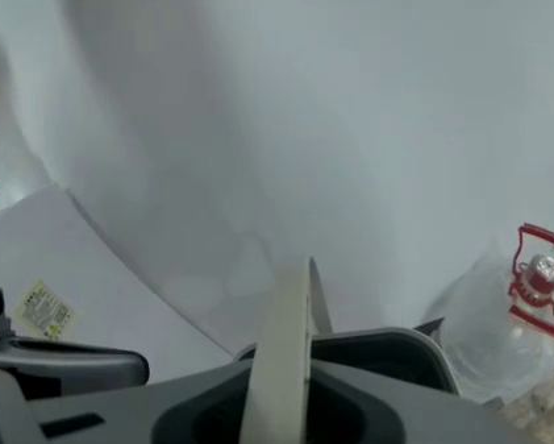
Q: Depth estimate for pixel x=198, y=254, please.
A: 31.1 centimetres
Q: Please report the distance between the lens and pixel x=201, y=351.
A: 40.4 centimetres
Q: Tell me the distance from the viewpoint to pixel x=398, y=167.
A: 25.2 centimetres
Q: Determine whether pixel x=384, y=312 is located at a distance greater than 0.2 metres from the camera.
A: yes
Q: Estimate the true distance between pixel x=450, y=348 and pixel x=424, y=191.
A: 34.8 centimetres
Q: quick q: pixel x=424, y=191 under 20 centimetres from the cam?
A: no
